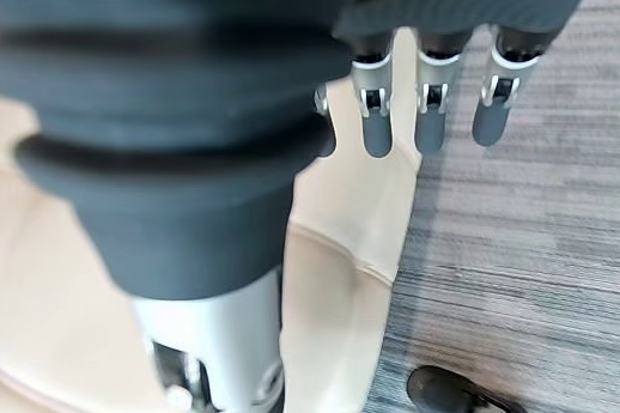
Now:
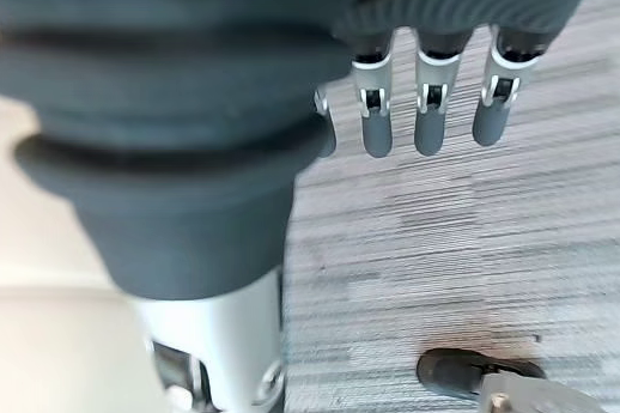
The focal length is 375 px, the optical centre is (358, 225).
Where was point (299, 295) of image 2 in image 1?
[433, 289]
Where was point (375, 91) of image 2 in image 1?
on the gripper
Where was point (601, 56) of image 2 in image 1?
out of view
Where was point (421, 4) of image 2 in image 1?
on the gripper
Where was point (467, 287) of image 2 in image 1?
out of view
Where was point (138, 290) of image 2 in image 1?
on the gripper
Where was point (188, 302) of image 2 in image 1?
on the gripper
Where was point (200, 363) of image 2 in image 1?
on the gripper
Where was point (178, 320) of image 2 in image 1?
on the gripper
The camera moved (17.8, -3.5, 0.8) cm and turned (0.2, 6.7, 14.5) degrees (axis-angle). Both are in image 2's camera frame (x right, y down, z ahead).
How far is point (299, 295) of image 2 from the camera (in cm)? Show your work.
Match in image 1: (433, 289)
Lens distortion: small
With the camera's turn undone = (433, 289) rotated by (-0.2, -6.7, -14.5) degrees = (402, 274)
Parallax in x = 402 − 299 = 103 px
Pixels from centre = 402 − 358 = 44 px
Depth = (focal length × move right − pixels from centre × move ahead) ÷ parallax = (375 × 17.8 − 44 × 0.8) ÷ 103 = (6675 − 35.2) ÷ 103 = 6639.8 ÷ 103 = 64.5 cm
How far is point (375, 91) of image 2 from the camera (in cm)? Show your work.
Match in image 1: it moves with the camera, so can't triangulate
Depth by eye ≈ 14.9 cm
